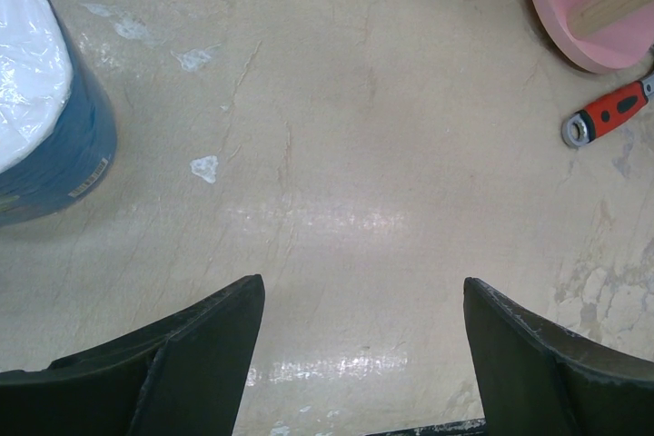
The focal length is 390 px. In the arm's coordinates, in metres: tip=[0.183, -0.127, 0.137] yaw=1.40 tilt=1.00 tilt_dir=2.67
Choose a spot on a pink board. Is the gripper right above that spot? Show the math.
Pink board: at (613, 49)
Where the gripper would land: (289, 272)
Offset right in the picture ≈ 0.307 m
Offset up in the picture ≈ 0.216 m
Picture right, in the arm's axes = (cos(yaw), sin(yaw)) = (cos(1.40), sin(1.40)) = (0.170, 0.985)
Picture up, in the arm's axes = (-sin(yaw), cos(yaw)) = (-0.985, 0.170)
Move = offset right · picture right + offset up · picture up = 0.307 · (0.170, 0.985) + 0.216 · (-0.985, 0.170) = (-0.161, 0.339) m
Target = tip + move = (0.183, -0.127) + (-0.161, 0.339) = (0.022, 0.212) m
Length of the move = √((-0.161)² + 0.339²) = 0.375 m
Lined up (within 0.02 m)? 0.375 ≥ 0.02, so no
